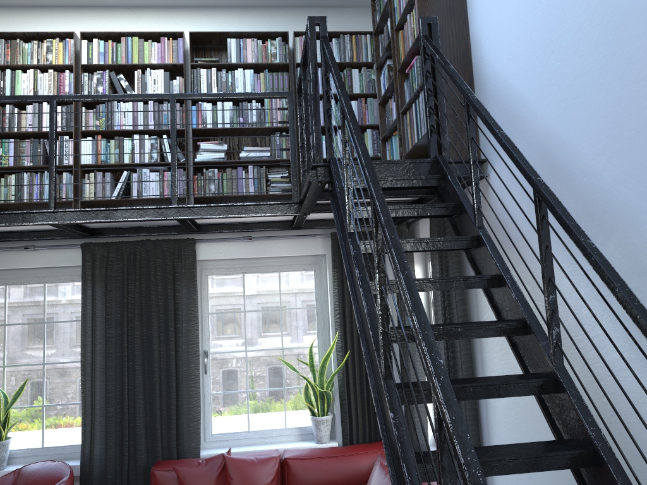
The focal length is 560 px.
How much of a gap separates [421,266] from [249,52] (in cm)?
236

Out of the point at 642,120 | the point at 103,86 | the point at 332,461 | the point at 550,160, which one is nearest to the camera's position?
the point at 642,120

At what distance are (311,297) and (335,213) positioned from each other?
238 centimetres

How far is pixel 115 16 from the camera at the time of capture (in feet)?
16.6

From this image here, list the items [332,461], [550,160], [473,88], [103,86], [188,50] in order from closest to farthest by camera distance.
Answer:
[550,160], [473,88], [332,461], [103,86], [188,50]

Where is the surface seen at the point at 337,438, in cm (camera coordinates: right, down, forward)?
(12, 185, 475)

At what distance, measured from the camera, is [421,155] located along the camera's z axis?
3605 mm

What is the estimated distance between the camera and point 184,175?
183 inches

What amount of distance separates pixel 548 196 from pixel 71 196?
389cm

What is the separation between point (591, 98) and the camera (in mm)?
2057

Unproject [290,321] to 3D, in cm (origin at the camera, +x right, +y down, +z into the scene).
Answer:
(-30, 90, 498)

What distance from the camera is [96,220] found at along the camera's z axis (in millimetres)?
3891

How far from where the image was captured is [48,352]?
474 centimetres

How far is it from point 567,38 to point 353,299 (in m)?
1.33

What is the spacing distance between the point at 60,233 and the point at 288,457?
2621mm

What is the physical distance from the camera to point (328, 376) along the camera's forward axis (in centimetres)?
494

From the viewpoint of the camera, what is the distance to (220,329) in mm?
4911

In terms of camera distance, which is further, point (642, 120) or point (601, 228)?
point (601, 228)

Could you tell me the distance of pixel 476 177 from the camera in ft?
8.02

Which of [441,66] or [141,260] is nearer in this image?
[441,66]

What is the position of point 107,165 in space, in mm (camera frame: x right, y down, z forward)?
(-1784, -448, 4616)

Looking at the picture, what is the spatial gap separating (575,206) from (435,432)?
128 centimetres

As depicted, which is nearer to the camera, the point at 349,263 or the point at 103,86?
the point at 349,263
